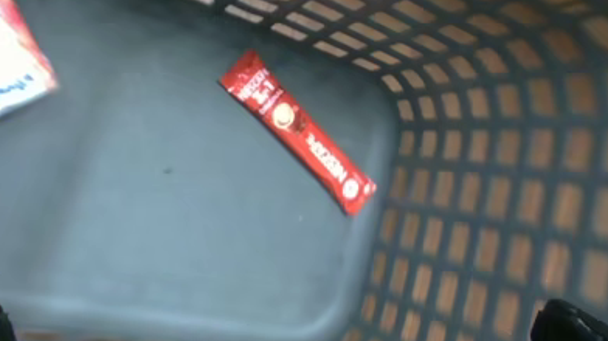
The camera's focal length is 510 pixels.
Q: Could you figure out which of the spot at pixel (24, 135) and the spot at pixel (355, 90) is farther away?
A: The spot at pixel (355, 90)
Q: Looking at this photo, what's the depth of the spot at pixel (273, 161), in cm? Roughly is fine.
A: 38 centimetres
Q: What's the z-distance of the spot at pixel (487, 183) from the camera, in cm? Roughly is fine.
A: 34 centimetres
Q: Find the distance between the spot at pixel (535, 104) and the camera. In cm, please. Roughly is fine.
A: 32 centimetres
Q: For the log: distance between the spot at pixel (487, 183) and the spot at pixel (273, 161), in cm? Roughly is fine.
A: 15 centimetres
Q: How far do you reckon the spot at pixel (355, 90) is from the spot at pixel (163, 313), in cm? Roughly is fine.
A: 22 centimetres
